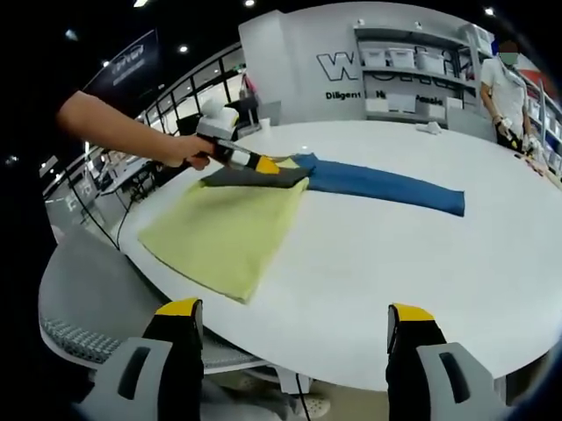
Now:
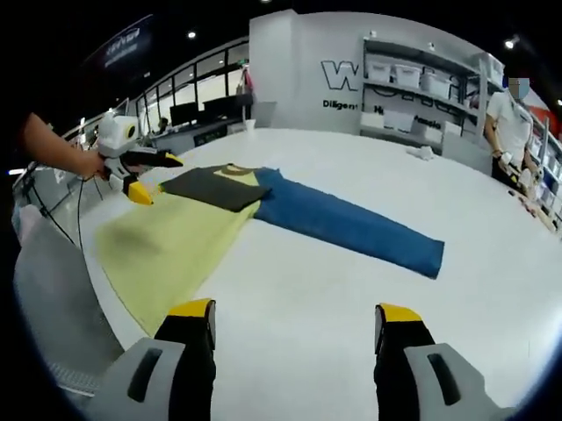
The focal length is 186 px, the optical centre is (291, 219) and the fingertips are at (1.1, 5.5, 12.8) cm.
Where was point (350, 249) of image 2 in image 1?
[395, 201]
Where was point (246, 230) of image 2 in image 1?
[304, 200]
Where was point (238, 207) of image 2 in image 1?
[290, 183]
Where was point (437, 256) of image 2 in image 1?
[461, 201]
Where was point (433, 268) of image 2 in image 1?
[459, 209]
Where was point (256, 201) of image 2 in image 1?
[305, 177]
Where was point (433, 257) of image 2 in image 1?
[458, 202]
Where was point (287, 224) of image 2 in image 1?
[339, 190]
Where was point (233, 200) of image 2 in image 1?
[283, 179]
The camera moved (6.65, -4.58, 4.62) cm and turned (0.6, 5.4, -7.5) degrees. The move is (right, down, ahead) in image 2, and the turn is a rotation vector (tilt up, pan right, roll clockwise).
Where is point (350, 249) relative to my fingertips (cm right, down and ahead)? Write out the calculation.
In image 1: (395, 201)
Lens distortion: too large to triangulate
Depth by eye ≈ 24.3 cm
Right of the camera ≈ 8.1 cm
Down from the camera ≈ 4.1 cm
From the fingertips = (right, down, depth) - fingertips = (8.1, 4.1, 24.3) - (1.1, 5.5, 12.8) = (7.0, -1.4, 11.5) cm
Would the fingertips close on that exact spot? no
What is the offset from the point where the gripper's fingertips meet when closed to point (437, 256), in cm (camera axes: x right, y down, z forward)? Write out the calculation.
In image 1: (461, 201)
Lens distortion: too large to triangulate
Depth by eye ≈ 20.9 cm
Right of the camera ≈ 21.6 cm
Down from the camera ≈ 5.5 cm
From the fingertips = (right, down, depth) - fingertips = (21.6, 5.5, 20.9) - (1.1, 5.5, 12.8) = (20.5, 0.0, 8.1) cm
Would the fingertips close on that exact spot? no
